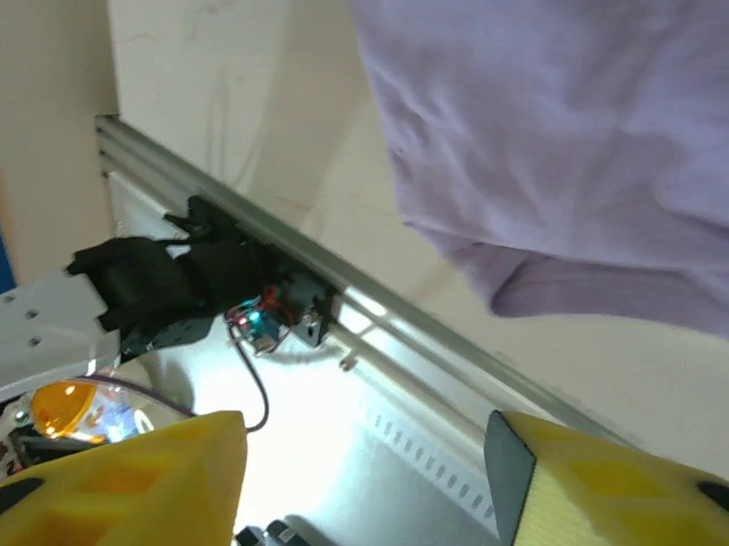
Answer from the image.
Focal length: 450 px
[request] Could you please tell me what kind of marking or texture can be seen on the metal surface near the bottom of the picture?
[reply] It has a row of small, evenly spaced slots.
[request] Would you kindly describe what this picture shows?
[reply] A pale purple cloth lies on a light surface beside a metal rail, with a black and white mechanism and wired electronics on the left and yellow gripper fingers at the bottom.
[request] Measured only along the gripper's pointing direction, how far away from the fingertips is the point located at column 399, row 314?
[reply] 8.3 inches
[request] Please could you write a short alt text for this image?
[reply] Wrist-camera view of a lavender cloth on a pale surface next to a metal rail and robotic parts.
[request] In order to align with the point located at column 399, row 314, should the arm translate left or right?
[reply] right
